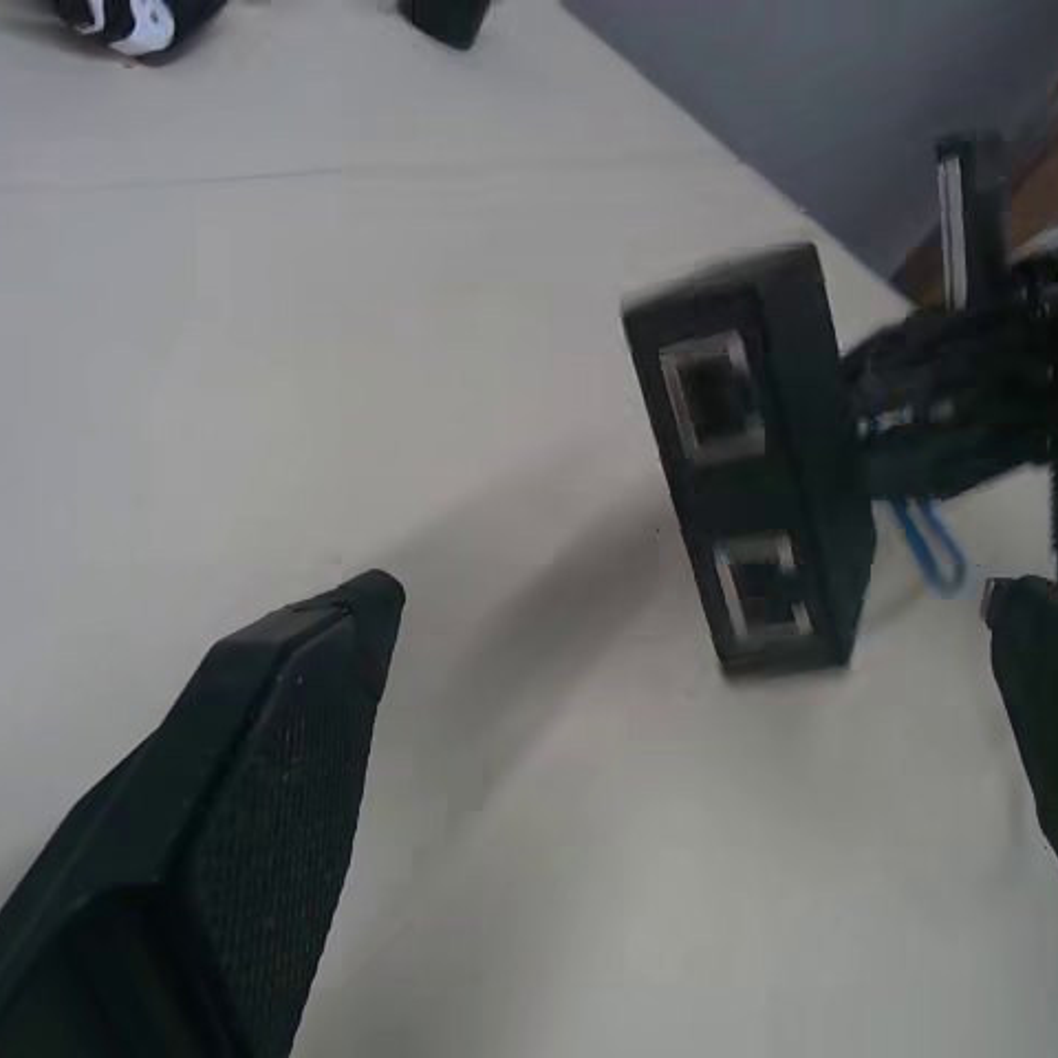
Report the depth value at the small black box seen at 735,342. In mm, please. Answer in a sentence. The depth is 116 mm.
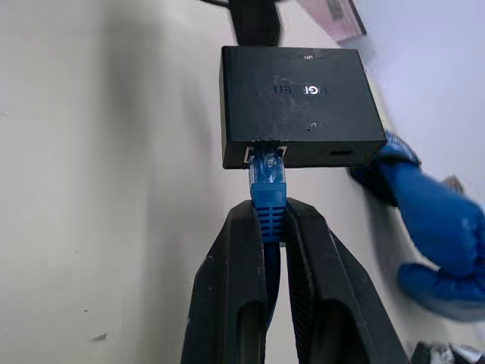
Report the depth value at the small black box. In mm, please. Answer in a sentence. The depth is 100 mm.
